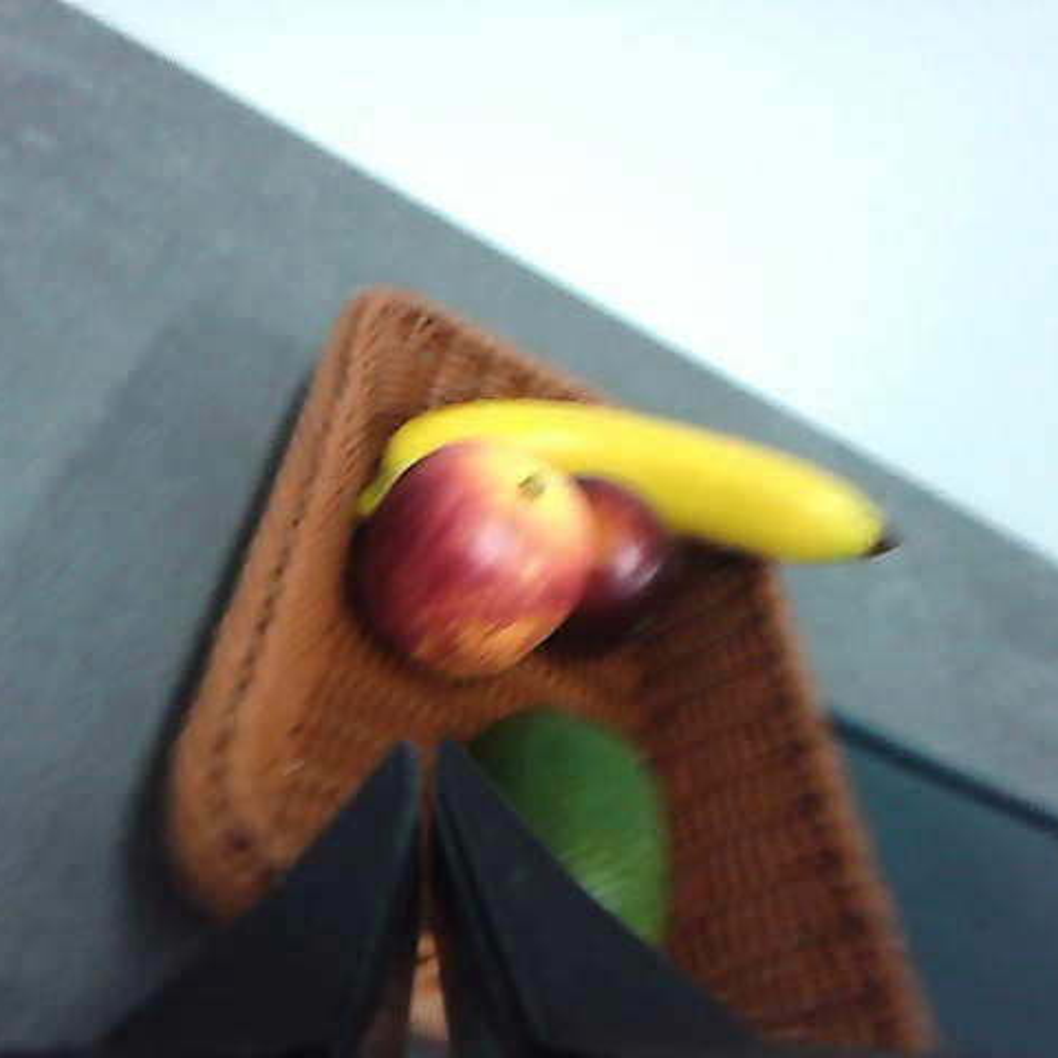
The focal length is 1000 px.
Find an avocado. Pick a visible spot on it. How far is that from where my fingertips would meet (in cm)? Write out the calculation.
Where the fingertips would meet: at (434, 770), depth ~ 12.3 cm
Avocado: at (585, 814), depth ~ 24.4 cm
Forward = object depth - fingertip depth = 24.4 - 12.3 = 12.1 cm
Right of the fingertips ~ 3.8 cm
Down from the fingertips ~ 4.0 cm
Straight-line distance = sqrt(forward**2 + right**2 + down**2) = sqrt(12.1**2 + 3.8**2 + 4.0**2) = 13.3 cm
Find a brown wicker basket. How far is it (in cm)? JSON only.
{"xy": [250, 730], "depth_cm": 20.8}
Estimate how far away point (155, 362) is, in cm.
39.7
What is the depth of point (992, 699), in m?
0.58
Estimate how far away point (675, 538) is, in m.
0.37
